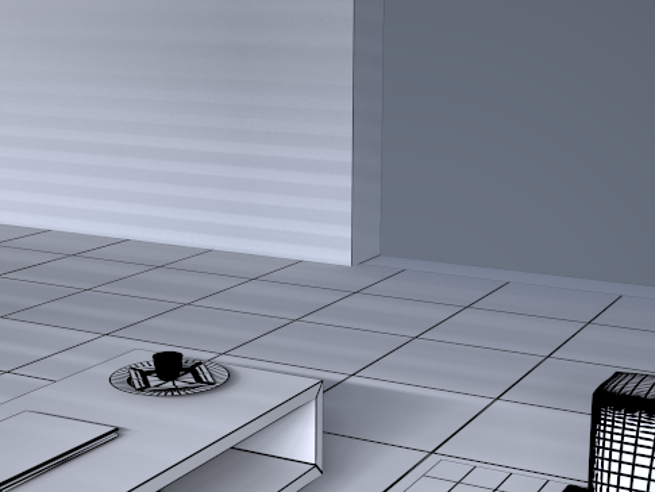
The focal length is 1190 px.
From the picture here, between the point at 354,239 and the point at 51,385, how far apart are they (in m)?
3.41

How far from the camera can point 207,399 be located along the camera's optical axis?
10.6 ft

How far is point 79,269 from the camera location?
6.50 metres

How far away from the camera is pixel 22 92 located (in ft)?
24.6

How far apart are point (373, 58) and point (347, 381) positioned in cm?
252

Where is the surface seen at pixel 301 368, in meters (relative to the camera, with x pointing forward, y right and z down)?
(4.78, -0.10, 0.49)

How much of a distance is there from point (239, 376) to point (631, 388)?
3.77ft

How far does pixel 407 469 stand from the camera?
3.75 m

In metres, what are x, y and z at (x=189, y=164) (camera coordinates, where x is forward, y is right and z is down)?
(7.00, -0.80, -0.48)

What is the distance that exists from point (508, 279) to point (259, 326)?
1.59m

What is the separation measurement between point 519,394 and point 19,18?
4407mm

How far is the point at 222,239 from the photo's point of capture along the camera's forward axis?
698cm

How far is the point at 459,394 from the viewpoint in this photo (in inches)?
176

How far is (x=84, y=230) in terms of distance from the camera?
7.46m

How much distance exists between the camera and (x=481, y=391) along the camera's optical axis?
4.49m

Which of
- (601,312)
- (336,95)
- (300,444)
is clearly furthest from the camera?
(336,95)

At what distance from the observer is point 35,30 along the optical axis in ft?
24.2

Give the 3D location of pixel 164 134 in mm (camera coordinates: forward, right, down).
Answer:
(7046, -959, -657)

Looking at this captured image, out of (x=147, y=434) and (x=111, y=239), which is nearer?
(x=147, y=434)

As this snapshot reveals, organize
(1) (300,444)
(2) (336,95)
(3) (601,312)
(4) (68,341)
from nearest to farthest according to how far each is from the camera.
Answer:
1. (1) (300,444)
2. (4) (68,341)
3. (3) (601,312)
4. (2) (336,95)

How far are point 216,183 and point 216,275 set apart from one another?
2.49 feet

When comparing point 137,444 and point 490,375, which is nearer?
point 137,444
